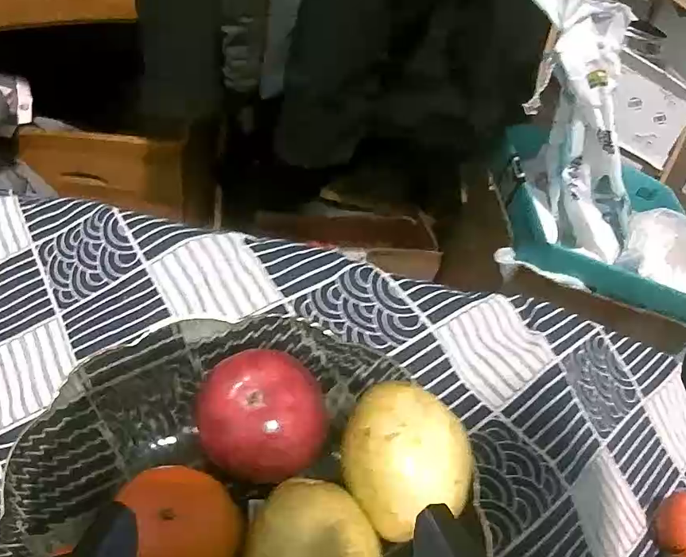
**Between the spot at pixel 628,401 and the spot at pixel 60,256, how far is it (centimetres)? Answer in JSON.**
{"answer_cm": 46.6}

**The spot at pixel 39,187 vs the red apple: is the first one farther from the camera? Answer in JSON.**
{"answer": true}

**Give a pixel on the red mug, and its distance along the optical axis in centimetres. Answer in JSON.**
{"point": null, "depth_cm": null}

